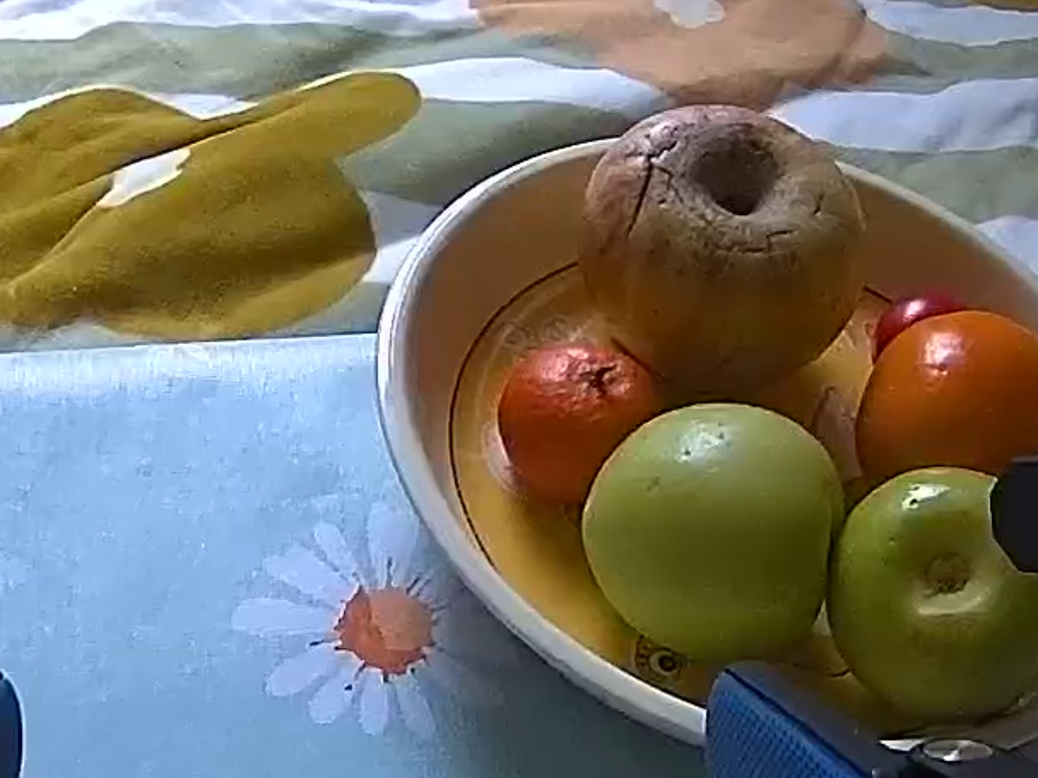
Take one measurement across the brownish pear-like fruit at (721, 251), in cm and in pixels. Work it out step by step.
Real size ≈ 6.8 cm
Endpoints: (580, 251), (861, 251)
Size in the image = 861 - 580 = 281 px
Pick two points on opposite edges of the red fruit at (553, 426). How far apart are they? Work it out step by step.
Real size ≈ 3.7 cm
Endpoints: (514, 473), (619, 349)
Size in the image = √((619 - 514)² + (473 - 349)²) = 162 px
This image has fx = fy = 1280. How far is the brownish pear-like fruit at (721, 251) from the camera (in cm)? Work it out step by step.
Depth = focal length × real size / size in the image = 1280 × 6.8 / 281 = 31.0 cm
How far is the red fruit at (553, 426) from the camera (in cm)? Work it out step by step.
Depth = focal length × real size / size in the image = 1280 × 3.7 / 162 = 29.2 cm
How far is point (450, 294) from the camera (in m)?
0.318
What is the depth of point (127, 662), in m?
0.268
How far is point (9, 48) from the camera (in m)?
0.760
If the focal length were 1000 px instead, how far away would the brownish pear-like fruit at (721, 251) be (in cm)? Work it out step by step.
Depth = focal length × real size / size in the image = 1000 × 6.8 / 281 = 24.2 cm
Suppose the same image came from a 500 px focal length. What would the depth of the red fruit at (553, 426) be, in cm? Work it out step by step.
Depth = focal length × real size / size in the image = 500 × 3.7 / 162 = 11.4 cm
